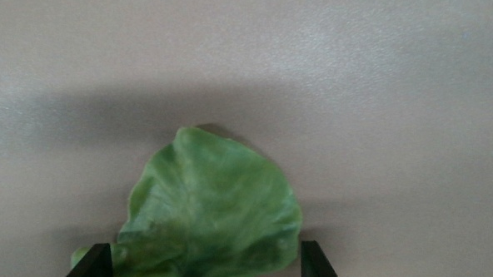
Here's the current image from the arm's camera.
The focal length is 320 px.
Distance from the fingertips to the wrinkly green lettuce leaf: 2.0 cm.
